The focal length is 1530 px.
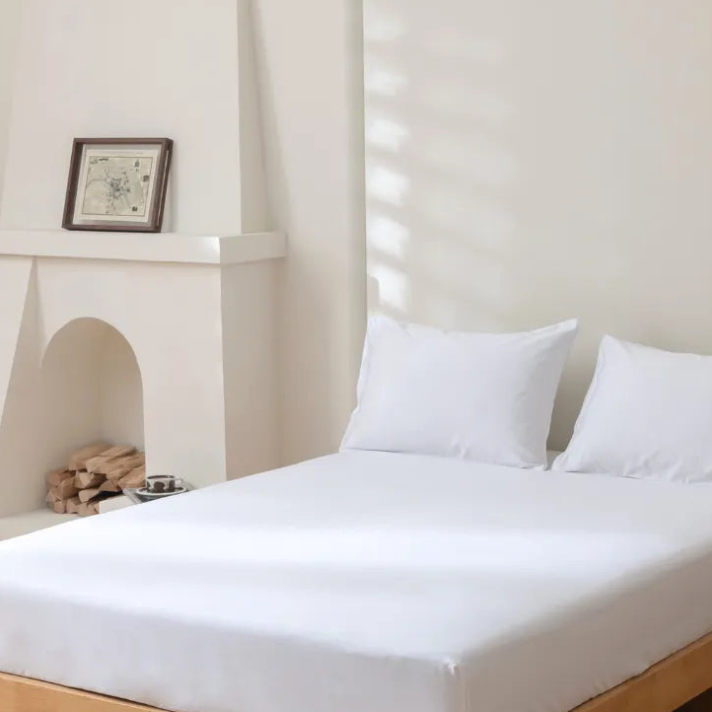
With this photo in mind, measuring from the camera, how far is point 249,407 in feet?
17.7

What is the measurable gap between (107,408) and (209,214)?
103cm

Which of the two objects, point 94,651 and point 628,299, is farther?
point 628,299

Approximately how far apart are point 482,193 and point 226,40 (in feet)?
3.67

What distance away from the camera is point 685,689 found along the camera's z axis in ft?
11.6

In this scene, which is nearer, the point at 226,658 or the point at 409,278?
the point at 226,658

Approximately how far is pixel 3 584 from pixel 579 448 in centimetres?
175

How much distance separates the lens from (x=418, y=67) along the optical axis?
5.12m

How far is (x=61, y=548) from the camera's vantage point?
372 cm

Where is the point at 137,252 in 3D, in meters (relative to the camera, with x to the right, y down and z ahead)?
(-0.77, -0.36, 5.43)

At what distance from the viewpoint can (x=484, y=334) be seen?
4.78 meters

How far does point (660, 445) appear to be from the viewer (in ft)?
14.0

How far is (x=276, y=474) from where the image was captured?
4566 millimetres

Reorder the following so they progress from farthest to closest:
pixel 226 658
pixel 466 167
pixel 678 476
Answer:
pixel 466 167 → pixel 678 476 → pixel 226 658

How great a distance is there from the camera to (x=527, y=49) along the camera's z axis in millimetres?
4876

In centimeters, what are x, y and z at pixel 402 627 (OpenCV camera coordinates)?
(9, 54, 301)

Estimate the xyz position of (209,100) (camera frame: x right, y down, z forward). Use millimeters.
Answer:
(-518, -906, 5487)

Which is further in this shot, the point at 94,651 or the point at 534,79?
the point at 534,79

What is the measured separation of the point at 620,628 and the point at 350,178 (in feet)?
7.98

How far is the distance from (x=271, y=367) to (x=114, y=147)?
1014 mm

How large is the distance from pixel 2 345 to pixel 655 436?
262 centimetres

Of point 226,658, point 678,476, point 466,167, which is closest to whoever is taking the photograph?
point 226,658

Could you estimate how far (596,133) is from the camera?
4.78 metres
